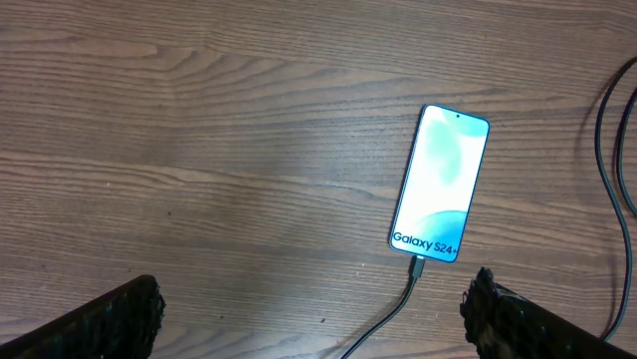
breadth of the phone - 7 centimeters
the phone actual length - 16 centimeters
